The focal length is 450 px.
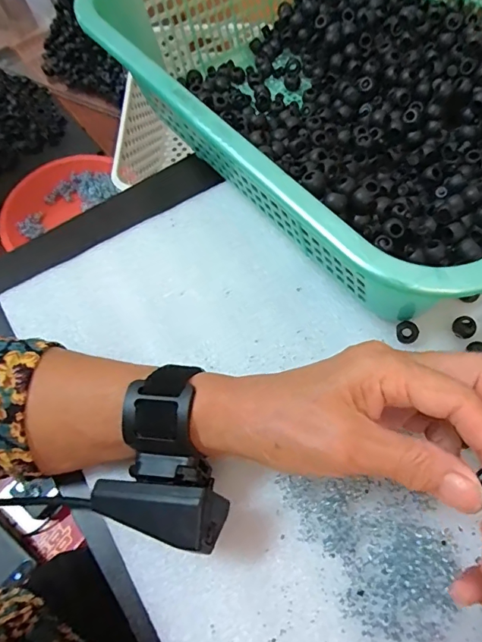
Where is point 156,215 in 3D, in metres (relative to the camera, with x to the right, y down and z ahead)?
(-0.066, -0.086, 0.383)

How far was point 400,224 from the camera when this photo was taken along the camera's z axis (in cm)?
29.2

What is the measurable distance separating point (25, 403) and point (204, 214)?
197 millimetres

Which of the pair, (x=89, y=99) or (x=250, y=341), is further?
(x=89, y=99)

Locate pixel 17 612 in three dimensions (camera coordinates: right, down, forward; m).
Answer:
(-0.181, 0.241, 0.395)

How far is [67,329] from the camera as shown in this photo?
1.132ft

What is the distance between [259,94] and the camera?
1.391 feet

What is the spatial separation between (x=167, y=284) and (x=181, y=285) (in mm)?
11

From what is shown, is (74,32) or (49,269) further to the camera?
(74,32)

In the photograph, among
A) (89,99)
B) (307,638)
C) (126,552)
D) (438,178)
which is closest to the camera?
(307,638)

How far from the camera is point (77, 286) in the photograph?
36.0cm

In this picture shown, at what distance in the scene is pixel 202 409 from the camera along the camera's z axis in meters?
0.234

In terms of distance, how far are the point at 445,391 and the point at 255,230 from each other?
216 mm

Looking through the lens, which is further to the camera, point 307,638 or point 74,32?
point 74,32

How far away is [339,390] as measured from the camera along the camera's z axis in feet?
0.656

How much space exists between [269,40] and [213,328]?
327 mm

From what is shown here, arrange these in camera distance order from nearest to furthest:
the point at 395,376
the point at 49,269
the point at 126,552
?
1. the point at 395,376
2. the point at 126,552
3. the point at 49,269

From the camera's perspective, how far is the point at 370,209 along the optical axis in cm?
29.6

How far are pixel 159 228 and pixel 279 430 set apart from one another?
22.6cm

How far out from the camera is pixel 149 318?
34.1 cm

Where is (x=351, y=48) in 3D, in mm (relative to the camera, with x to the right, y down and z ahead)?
(102, -245, 401)

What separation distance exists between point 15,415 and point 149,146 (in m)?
0.515

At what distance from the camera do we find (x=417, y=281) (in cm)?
21.3
